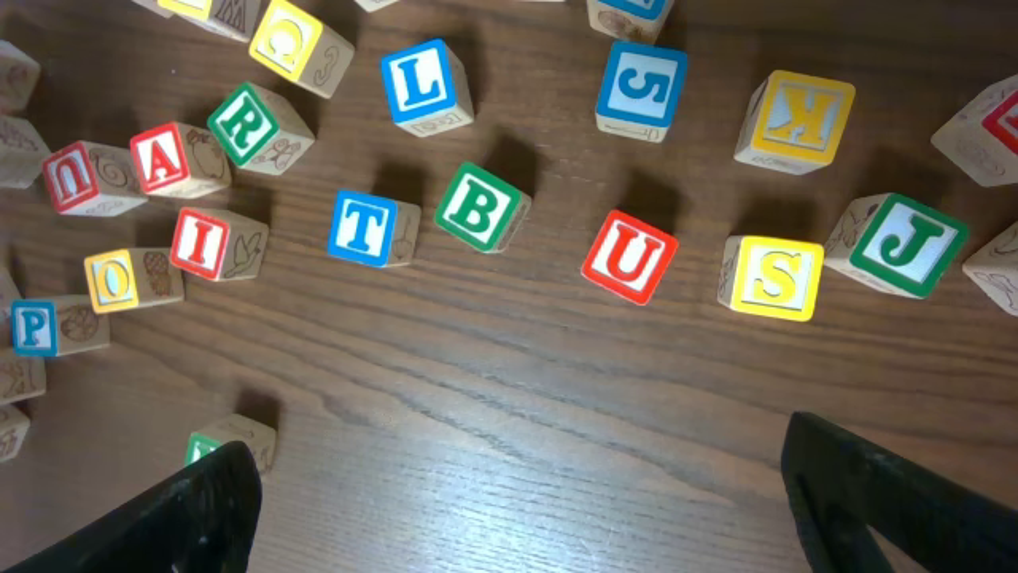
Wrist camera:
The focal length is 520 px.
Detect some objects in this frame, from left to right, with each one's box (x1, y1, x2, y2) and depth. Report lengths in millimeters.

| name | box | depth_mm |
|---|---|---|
| wooden alphabet block | [11, 294, 110, 357] | 274 |
| wooden alphabet block | [84, 248, 185, 314] | 261 |
| wooden alphabet block | [130, 123, 232, 199] | 251 |
| wooden alphabet block | [170, 209, 269, 282] | 249 |
| wooden alphabet block | [208, 83, 315, 175] | 239 |
| wooden alphabet block | [250, 0, 355, 99] | 233 |
| wooden alphabet block | [326, 189, 422, 267] | 231 |
| wooden alphabet block | [380, 40, 474, 137] | 220 |
| wooden alphabet block | [436, 162, 531, 253] | 219 |
| wooden alphabet block | [581, 210, 679, 306] | 208 |
| wooden alphabet block | [596, 41, 687, 143] | 202 |
| wooden alphabet block | [717, 236, 824, 322] | 198 |
| wooden alphabet block | [735, 70, 856, 175] | 192 |
| wooden alphabet block | [824, 194, 969, 299] | 187 |
| wooden alphabet block | [932, 75, 1018, 186] | 184 |

